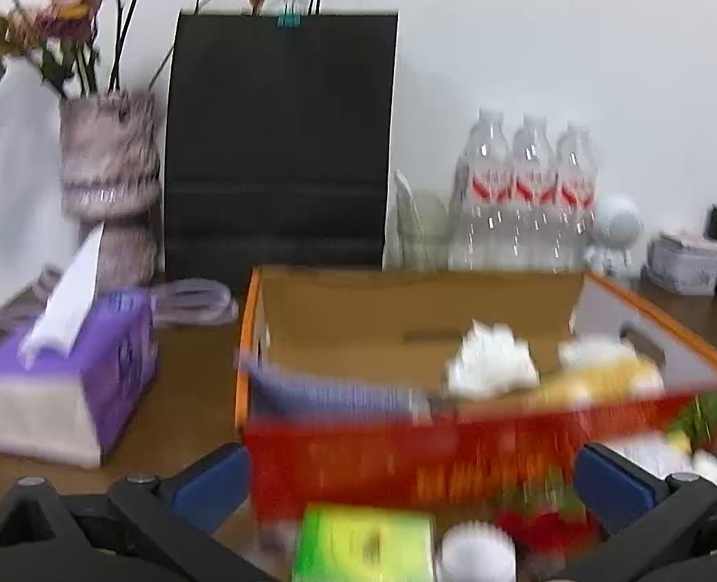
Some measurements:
The 3D distance between the surface at (540, 312) and the surface at (703, 237) comes to 17.7in.
The camera sees the surface at (703, 237) at a depth of 27.6in.
The Euclidean distance from the surface at (105, 33) to the surface at (196, 434) measures 22.0in.
The z-distance from the camera to the surface at (540, 312) is 19.4in.
Between the surface at (196, 434) and the surface at (105, 33), the lens is nearest to the surface at (196, 434).
Comparing the surface at (707, 201) and the surface at (349, 126), the more distant object is the surface at (707, 201).
As the crow flies, the surface at (349, 126) to the surface at (707, 201) is 24.1in.
